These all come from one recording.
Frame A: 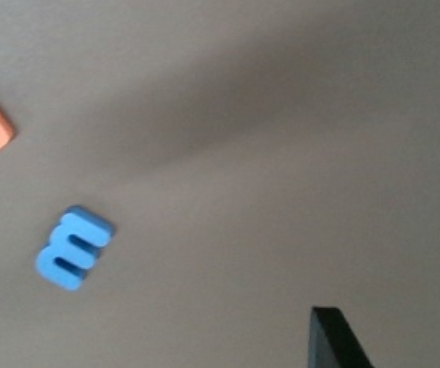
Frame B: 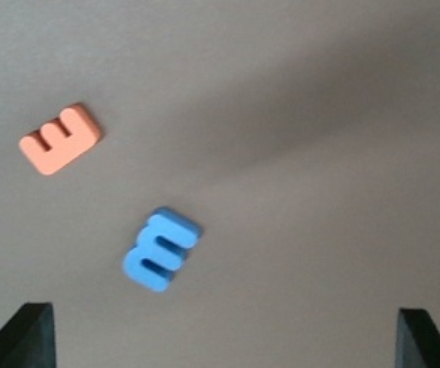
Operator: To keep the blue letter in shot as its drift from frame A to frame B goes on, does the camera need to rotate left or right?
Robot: Right
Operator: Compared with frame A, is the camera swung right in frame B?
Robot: No
